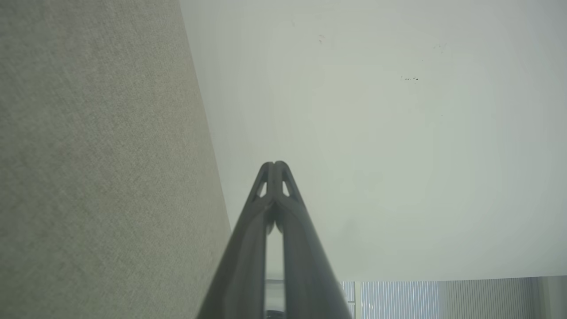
Which object, the surface at (99, 156) or the surface at (191, 119), has more distance to the camera? Return JSON.
Answer:
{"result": "surface at (191, 119)"}
Which object, the surface at (180, 184) or the surface at (84, 18), has more distance to the camera? Return JSON.
Answer:
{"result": "surface at (180, 184)"}
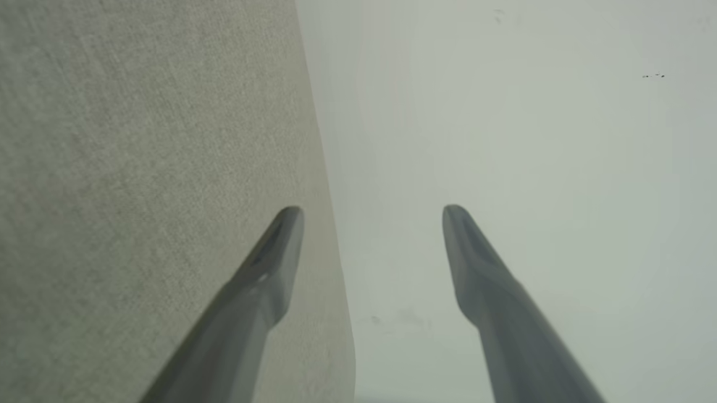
Which object, the surface at (421, 132) or the surface at (505, 370), has more distance to the camera? Return JSON.
Answer:
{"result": "surface at (421, 132)"}
Which object, the surface at (411, 114) or the surface at (153, 197), has more distance to the camera? Return JSON.
Answer:
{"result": "surface at (411, 114)"}
